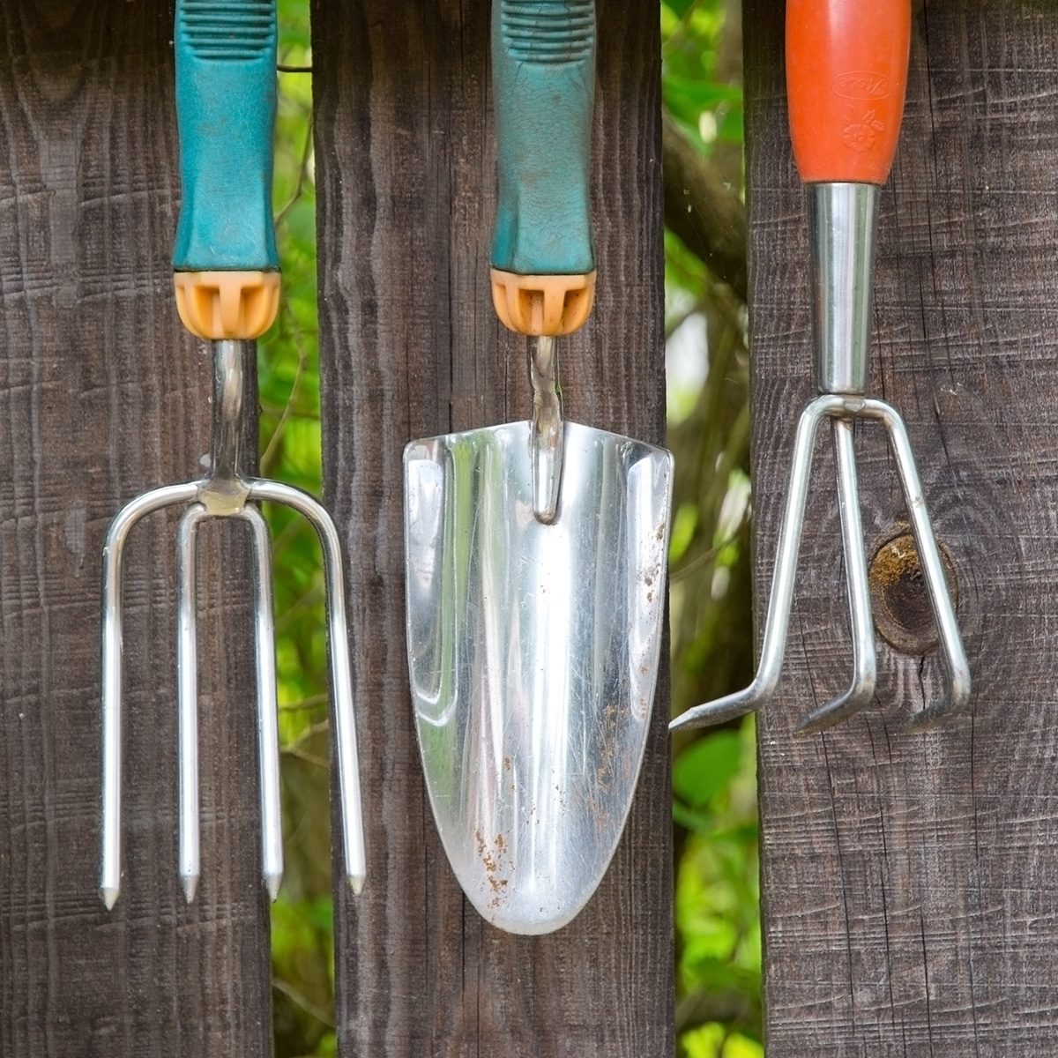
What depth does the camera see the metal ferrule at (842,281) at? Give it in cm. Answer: 77.8 cm
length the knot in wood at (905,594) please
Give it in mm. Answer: 39 mm
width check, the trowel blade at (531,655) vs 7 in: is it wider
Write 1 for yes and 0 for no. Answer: 0
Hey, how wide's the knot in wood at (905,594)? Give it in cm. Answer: 2.8 cm
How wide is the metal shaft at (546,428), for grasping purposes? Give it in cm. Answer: 0.9 cm
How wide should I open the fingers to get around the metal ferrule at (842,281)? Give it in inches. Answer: 0.7 in
